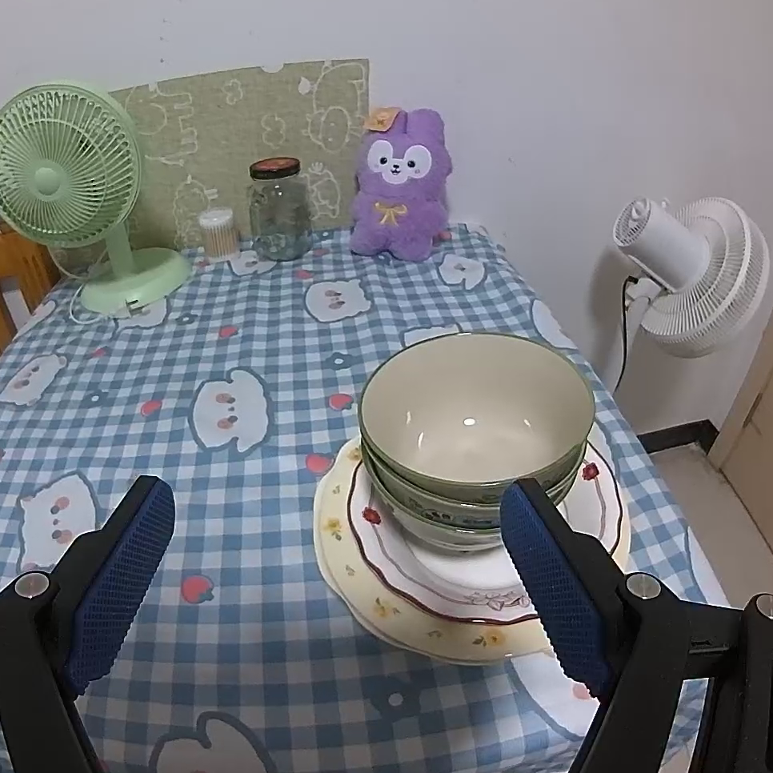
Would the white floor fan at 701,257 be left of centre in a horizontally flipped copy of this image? yes
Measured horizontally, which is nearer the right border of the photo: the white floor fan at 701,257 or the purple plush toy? the white floor fan
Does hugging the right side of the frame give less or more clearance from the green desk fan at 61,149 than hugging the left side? more
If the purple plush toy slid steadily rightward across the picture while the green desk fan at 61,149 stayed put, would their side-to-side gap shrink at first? no
